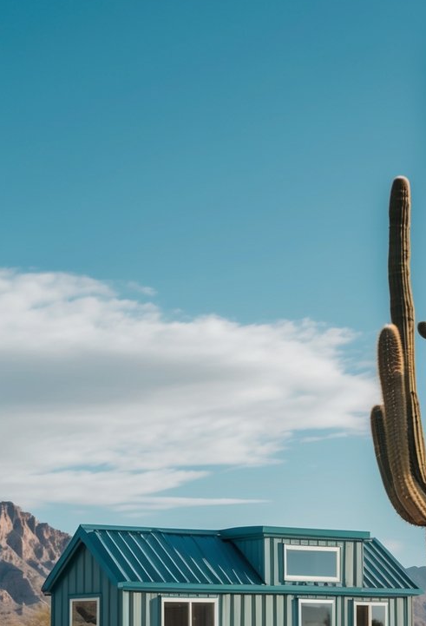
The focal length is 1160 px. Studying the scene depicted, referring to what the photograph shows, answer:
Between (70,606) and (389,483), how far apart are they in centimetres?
909

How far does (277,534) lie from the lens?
1897cm

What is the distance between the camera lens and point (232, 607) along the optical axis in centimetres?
1822

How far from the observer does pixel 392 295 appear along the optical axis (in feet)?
40.2

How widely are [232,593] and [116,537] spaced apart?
204cm

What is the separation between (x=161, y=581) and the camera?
17.5 metres

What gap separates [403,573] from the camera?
828 inches

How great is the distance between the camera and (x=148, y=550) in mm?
18339

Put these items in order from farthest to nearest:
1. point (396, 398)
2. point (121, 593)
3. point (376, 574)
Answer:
1. point (376, 574)
2. point (121, 593)
3. point (396, 398)

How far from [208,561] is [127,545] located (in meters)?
1.41

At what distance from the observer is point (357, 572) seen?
19890 mm

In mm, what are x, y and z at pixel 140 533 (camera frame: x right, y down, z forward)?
(-1179, 3601, 18793)

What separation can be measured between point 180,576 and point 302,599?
2384 mm

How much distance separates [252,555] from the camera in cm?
1914

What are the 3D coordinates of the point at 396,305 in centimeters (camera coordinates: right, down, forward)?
(192, -8, 1216)

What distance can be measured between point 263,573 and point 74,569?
309cm

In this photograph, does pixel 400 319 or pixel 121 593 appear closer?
pixel 400 319

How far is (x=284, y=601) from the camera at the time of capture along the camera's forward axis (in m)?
18.9

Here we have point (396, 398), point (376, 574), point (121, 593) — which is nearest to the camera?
point (396, 398)

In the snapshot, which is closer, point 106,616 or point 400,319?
point 400,319

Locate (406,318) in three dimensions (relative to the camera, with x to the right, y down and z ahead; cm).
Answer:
(201, 6, 1201)

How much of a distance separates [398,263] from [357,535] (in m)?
8.73
